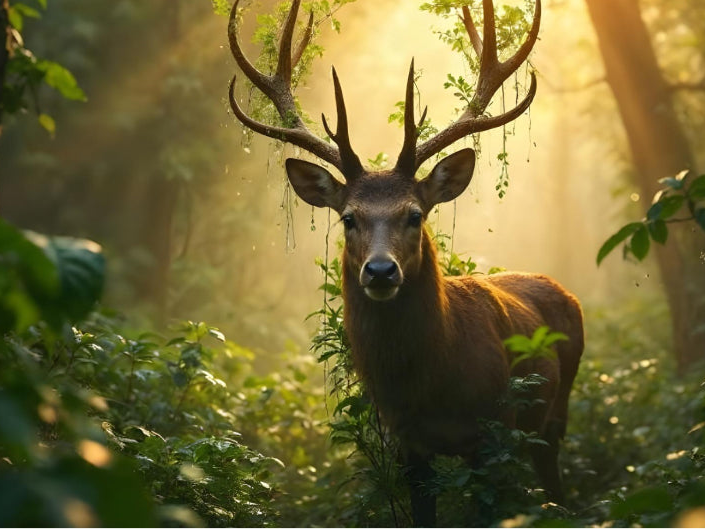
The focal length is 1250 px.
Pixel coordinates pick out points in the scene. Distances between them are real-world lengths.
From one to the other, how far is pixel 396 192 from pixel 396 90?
16215mm

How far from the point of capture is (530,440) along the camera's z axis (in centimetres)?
615

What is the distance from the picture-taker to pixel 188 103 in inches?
673

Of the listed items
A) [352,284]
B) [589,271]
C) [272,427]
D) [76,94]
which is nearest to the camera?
[76,94]

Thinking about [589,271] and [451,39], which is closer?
[451,39]

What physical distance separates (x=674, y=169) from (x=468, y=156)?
7501mm

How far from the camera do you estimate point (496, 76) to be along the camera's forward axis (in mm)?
7055

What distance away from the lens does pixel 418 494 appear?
6120 mm

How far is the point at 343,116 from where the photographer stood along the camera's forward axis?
624cm

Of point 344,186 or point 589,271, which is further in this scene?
point 589,271

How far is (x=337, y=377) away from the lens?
7870 millimetres

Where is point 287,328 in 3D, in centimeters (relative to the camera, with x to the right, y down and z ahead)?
(-111, 110, 2159)

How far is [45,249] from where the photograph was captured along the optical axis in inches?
95.8

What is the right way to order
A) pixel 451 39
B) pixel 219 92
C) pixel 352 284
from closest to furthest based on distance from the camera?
pixel 352 284
pixel 451 39
pixel 219 92

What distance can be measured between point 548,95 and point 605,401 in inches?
530

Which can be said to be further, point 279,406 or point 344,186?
point 279,406

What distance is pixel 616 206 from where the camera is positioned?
1422 inches

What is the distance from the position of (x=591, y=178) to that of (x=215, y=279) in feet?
93.5

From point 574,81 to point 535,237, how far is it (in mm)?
36455

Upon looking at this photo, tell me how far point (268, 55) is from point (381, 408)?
230 cm

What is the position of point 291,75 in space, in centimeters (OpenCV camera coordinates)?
(-35, -108, 720)

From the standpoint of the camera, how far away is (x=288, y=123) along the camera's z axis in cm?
690

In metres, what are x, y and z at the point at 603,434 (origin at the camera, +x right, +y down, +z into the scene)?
(1.86, 1.28, 9.88)
